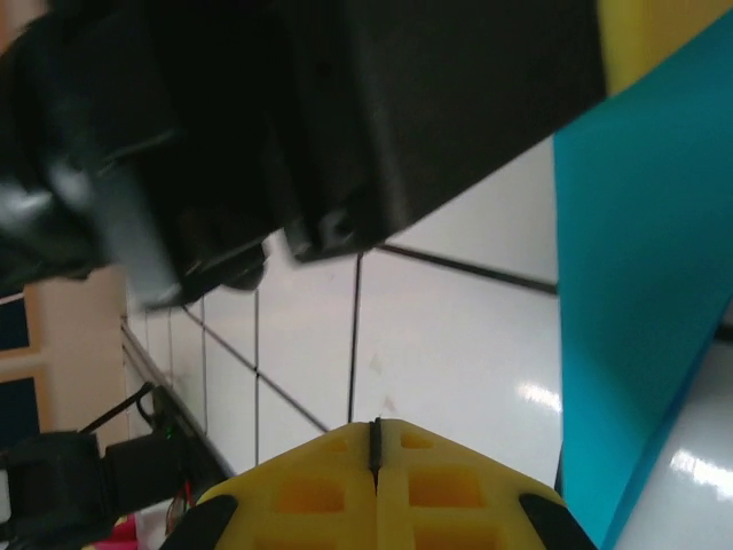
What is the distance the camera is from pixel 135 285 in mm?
68

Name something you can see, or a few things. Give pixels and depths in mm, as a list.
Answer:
- paper [636, 287]: 109 mm

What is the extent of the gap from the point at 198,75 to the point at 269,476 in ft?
0.197

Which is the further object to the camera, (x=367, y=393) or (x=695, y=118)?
(x=367, y=393)

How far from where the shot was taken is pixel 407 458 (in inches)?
2.89

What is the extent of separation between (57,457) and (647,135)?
1.403 ft

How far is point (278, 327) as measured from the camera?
0.260m

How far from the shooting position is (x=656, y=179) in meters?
0.103

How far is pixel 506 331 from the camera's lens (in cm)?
13.9

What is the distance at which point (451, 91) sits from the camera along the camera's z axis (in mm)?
63

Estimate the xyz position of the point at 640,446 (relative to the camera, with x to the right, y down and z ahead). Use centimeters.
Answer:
(6.8, 4.1, 11.1)

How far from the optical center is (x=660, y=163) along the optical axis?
0.335 ft

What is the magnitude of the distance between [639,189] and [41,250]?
13.9cm

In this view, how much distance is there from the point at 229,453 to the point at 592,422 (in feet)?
0.977

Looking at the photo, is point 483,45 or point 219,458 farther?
point 219,458

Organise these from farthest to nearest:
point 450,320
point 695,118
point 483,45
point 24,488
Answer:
point 24,488
point 450,320
point 695,118
point 483,45

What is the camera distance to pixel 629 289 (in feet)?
0.361

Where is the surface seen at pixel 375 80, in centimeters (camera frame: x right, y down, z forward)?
(0.1, -2.9, 6.5)
